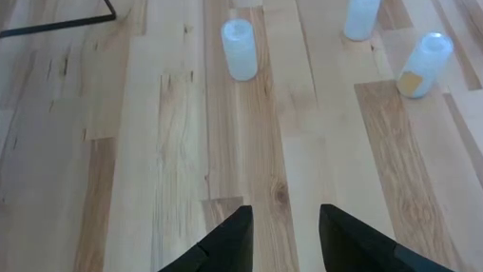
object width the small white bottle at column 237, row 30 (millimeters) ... 31
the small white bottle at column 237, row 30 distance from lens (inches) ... 12.0
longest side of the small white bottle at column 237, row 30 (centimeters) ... 6.4
